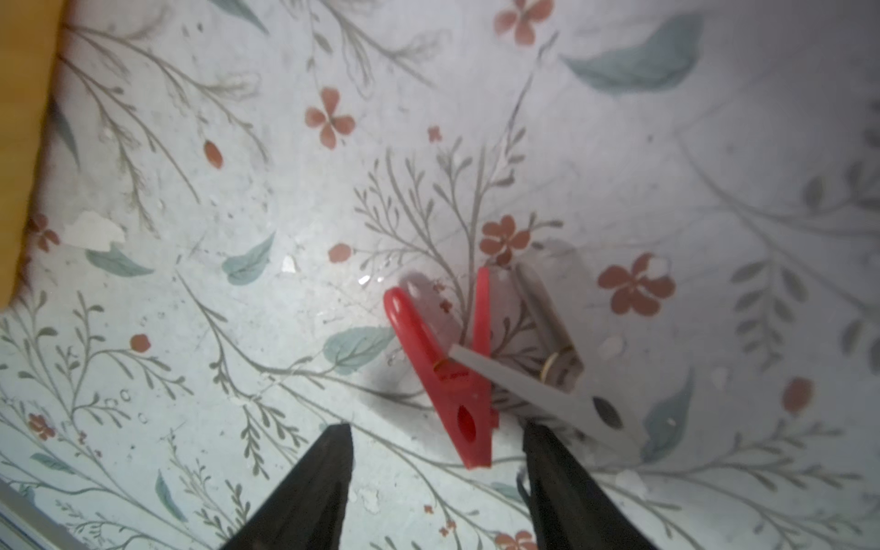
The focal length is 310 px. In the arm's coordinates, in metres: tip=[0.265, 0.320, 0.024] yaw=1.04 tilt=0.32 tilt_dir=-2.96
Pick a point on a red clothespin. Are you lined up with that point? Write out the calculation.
Red clothespin: pixel (459, 390)
Going straight down, the gripper lands at: (444, 423)
Gap right in the image ≈ 0.006 m
Gap up in the image ≈ 0.021 m
Image right, in the arm's axes = (cos(yaw), sin(yaw)) = (cos(1.04), sin(1.04)) = (0.506, 0.862)
Image up, in the arm's axes = (-sin(yaw), cos(yaw)) = (-0.862, 0.506)
Move = gap right × image right + gap up × image up = 0.006 × (0.506, 0.862) + 0.021 × (-0.862, 0.506) = (-0.015, 0.016) m
New position = tip + move = (0.265, 0.320) + (-0.015, 0.016) = (0.250, 0.336) m
Length of the move = √((-0.015)² + 0.016²) = 0.022 m
Lined up (within 0.02 m)? 0.022 ≥ 0.02, so no
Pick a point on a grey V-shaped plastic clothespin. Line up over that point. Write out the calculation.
Grey V-shaped plastic clothespin: pixel (575, 388)
Going straight down, the gripper lands at: (444, 423)
Gap right in the image ≈ 0.036 m
Gap up in the image ≈ 0.028 m
Image right, in the arm's axes = (cos(yaw), sin(yaw)) = (cos(1.04), sin(1.04)) = (0.506, 0.862)
Image up, in the arm's axes = (-sin(yaw), cos(yaw)) = (-0.862, 0.506)
Move = gap right × image right + gap up × image up = 0.036 × (0.506, 0.862) + 0.028 × (-0.862, 0.506) = (-0.006, 0.045) m
New position = tip + move = (0.265, 0.320) + (-0.006, 0.045) = (0.259, 0.365) m
Length of the move = √((-0.006)² + 0.045²) = 0.045 m
Lined up already (within 0.02 m)? 0.045 ≥ 0.02, so no
